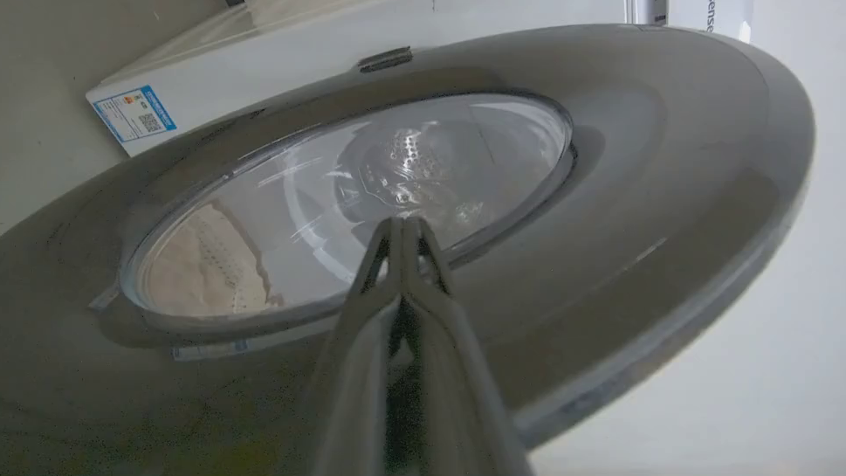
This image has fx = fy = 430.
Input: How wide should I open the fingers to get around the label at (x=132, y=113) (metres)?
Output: 0.067 metres
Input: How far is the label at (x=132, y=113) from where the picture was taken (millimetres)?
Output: 616 millimetres
